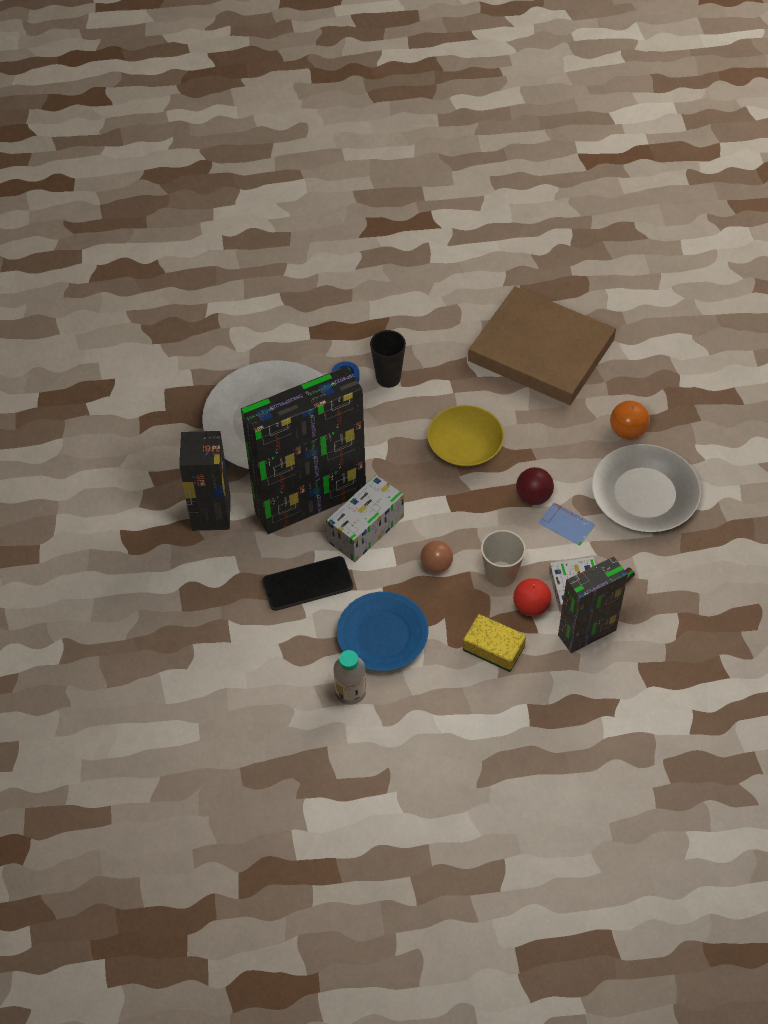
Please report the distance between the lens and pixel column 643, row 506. 9.3 feet from the camera.
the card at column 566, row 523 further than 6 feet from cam Yes.
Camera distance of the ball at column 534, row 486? It's roughly 9.2 feet from the lens.
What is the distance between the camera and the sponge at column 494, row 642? I'd estimate 8.7 feet.
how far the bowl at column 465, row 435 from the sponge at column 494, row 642 roughly 1.5 feet
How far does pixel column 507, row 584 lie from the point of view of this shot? The camera is 9.0 feet from pixel column 507, row 584.
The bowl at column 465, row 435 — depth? Roughly 9.6 feet.
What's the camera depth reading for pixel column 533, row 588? Approximately 8.8 feet.
